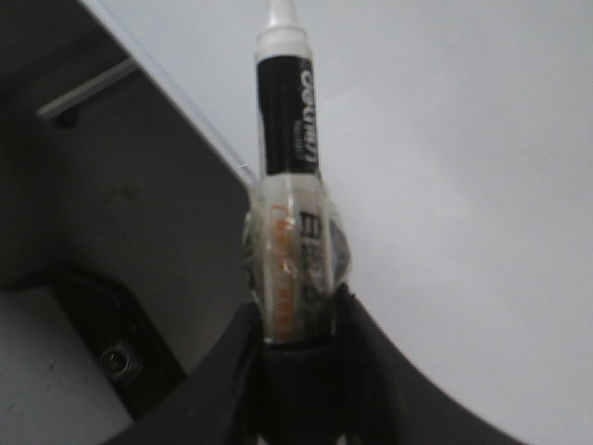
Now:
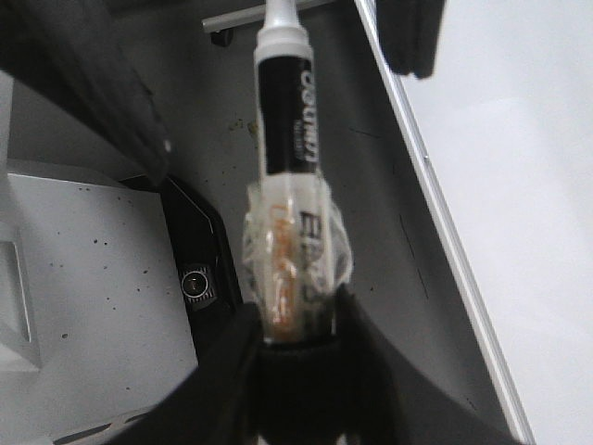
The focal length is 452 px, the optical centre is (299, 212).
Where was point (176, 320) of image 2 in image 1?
[104, 403]
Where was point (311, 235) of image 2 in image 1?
moved
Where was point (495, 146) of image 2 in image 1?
hidden
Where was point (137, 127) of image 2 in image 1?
moved
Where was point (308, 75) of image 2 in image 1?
moved
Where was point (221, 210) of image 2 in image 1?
[125, 280]
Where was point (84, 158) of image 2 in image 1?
out of view
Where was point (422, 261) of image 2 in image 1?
hidden
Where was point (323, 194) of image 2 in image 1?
moved
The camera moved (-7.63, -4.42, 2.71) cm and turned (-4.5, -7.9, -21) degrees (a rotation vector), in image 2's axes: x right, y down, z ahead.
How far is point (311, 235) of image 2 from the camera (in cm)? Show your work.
Same point in image 1: it moved, so can't triangulate
Depth ≈ 11.1 cm
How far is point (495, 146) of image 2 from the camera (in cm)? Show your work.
Same point in image 1: hidden, so can't triangulate
Depth ≈ 33.1 cm
